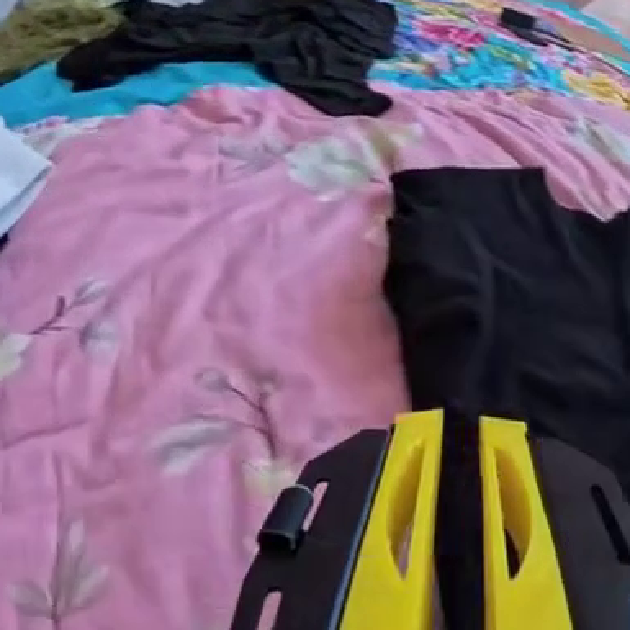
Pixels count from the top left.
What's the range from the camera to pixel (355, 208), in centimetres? 41.7 centimetres
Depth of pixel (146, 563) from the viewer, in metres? 0.211 metres
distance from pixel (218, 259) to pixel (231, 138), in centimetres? 18.5 centimetres
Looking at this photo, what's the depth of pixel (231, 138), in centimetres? 48.0 centimetres
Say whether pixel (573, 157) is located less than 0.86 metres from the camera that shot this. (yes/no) Yes
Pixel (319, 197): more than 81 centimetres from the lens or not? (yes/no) No
